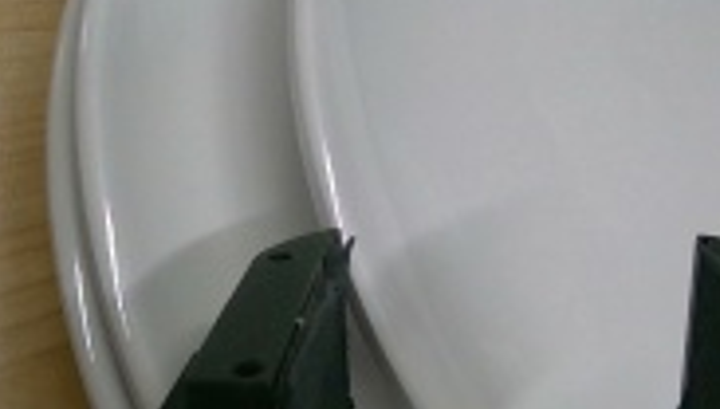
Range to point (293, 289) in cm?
8.3 cm
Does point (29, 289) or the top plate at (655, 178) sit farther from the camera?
The top plate at (655, 178)
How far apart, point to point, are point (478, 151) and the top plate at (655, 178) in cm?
4.8 cm
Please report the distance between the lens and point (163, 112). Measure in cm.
10.4 cm
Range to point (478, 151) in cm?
13.8 cm
